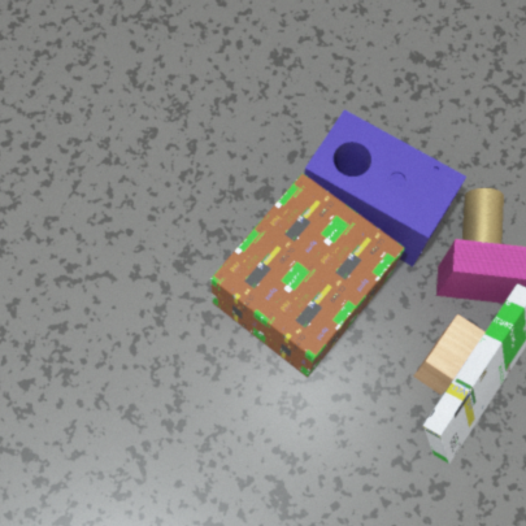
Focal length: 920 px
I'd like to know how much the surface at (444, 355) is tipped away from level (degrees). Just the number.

0

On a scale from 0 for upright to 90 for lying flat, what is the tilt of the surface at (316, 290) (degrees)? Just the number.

90

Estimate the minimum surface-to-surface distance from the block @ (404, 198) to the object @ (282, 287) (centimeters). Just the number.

0.5

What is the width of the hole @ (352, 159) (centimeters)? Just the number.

3.5

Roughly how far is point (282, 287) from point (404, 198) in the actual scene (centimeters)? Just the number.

14.0

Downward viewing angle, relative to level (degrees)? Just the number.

70

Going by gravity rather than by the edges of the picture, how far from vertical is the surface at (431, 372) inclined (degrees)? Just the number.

1

